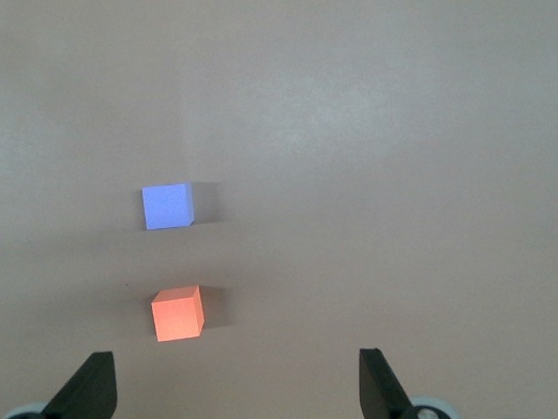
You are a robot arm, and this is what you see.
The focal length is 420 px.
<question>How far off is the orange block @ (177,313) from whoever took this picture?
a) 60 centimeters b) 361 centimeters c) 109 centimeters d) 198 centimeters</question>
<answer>a</answer>
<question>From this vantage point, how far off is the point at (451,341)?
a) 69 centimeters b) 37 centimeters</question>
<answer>a</answer>
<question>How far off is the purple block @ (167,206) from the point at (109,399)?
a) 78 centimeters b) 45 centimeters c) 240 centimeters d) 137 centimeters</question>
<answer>b</answer>
